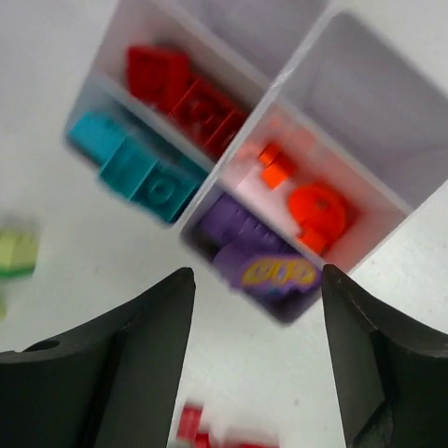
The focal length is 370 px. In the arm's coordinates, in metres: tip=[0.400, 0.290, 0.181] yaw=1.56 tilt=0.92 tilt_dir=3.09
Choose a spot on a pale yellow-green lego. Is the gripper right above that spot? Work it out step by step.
Pale yellow-green lego: at (4, 252)
Going straight down, the gripper lands at: (257, 265)
Gap right in the image ≈ -0.185 m
Gap up in the image ≈ 0.008 m
Image right, in the arm's axes = (cos(yaw), sin(yaw)) = (cos(1.56), sin(1.56)) = (0.011, 1.000)
Image up, in the arm's axes = (-sin(yaw), cos(yaw)) = (-1.000, 0.011)
Move = gap right × image right + gap up × image up = -0.185 × (0.011, 1.000) + 0.008 × (-1.000, 0.011) = (-0.010, -0.185) m
Goal = tip + move = (0.400, 0.290) + (-0.010, -0.185) = (0.390, 0.105) m
Distance to move = √((-0.010)² + (-0.185)²) = 0.185 m
Lined up (within 0.02 m)? 0.185 ≥ 0.02, so no
